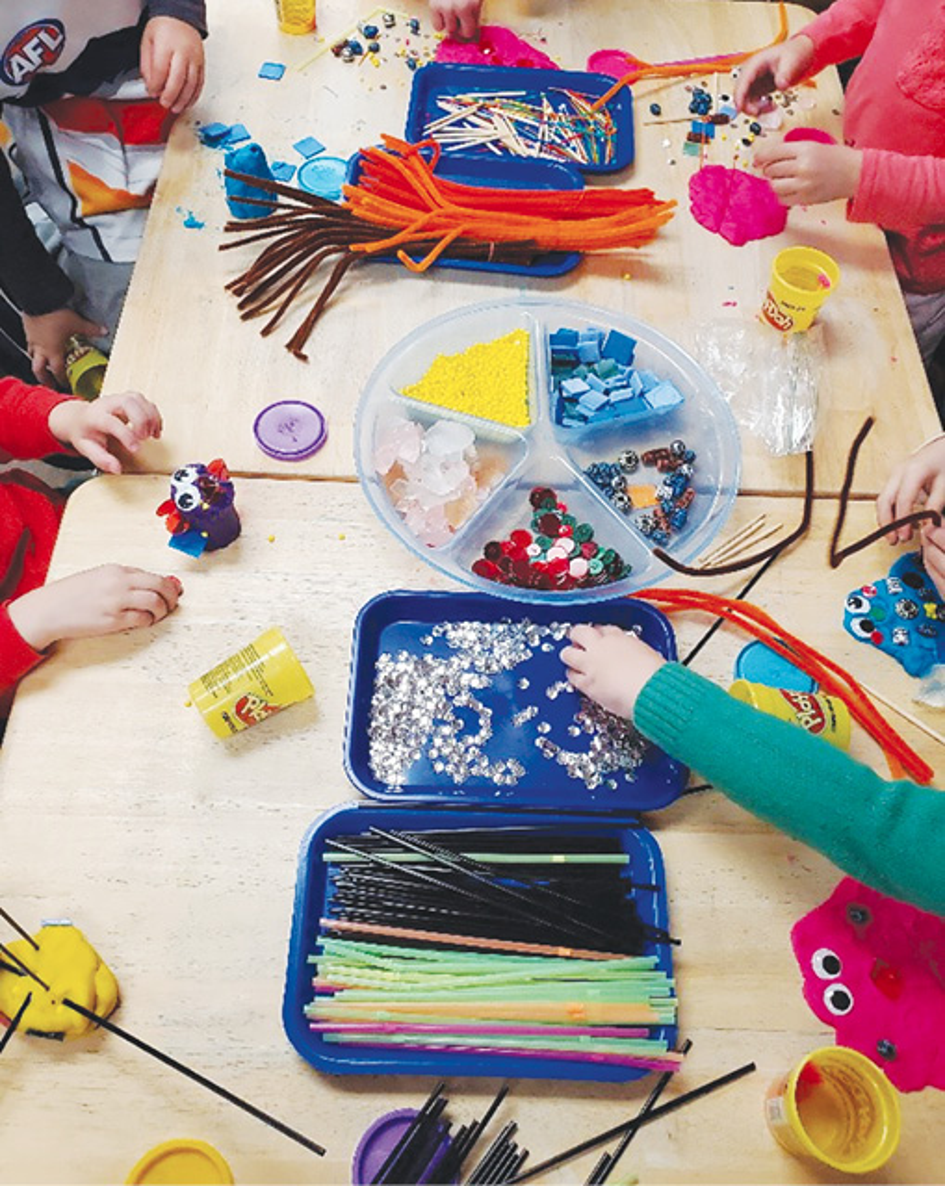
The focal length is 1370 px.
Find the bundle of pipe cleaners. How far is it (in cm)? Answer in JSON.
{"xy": [418, 229], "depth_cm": 122.2}
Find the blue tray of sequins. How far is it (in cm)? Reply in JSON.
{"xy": [494, 708], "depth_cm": 101.6}
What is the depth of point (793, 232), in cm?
127.1
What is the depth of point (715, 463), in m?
1.132
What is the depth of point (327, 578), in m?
1.057
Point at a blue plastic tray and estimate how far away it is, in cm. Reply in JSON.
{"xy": [446, 1060], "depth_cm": 86.8}
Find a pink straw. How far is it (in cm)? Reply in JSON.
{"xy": [472, 1029], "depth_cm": 87.4}
